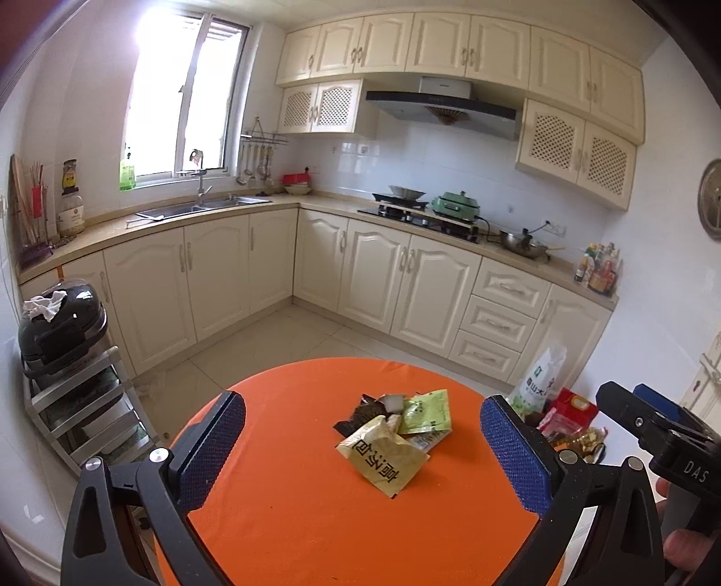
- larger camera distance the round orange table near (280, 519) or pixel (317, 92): pixel (317, 92)
